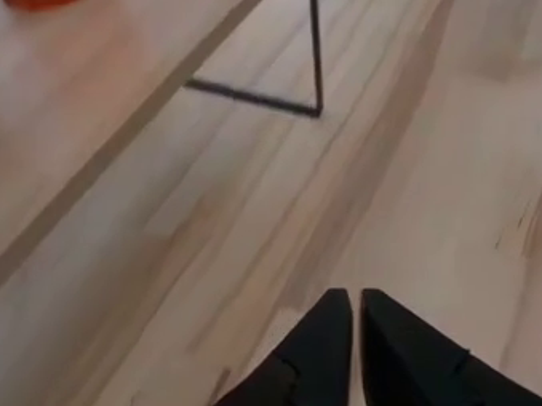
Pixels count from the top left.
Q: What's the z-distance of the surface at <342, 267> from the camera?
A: 33.9 cm.
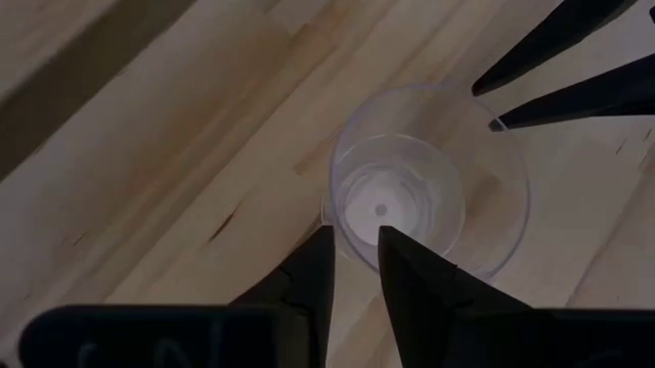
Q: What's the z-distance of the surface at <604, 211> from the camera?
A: 20.7 cm.
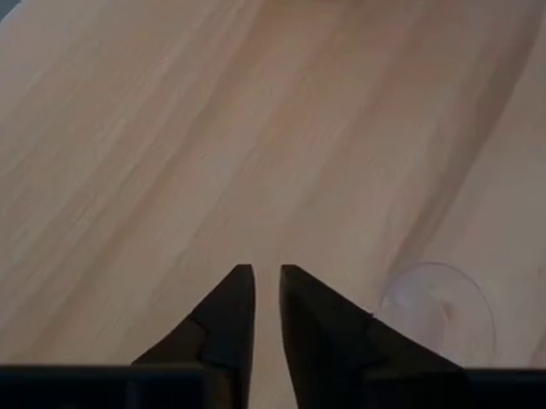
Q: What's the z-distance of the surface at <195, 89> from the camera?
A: 17.7 cm.
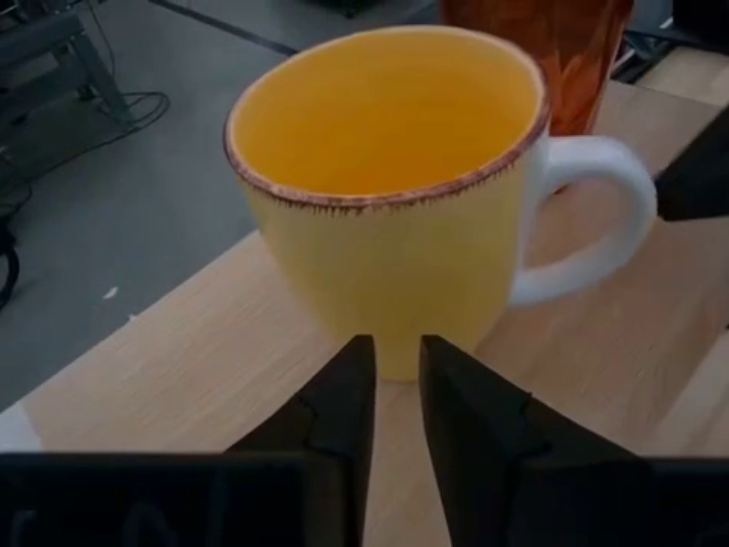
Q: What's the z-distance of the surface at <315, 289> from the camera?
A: 13.5 cm.
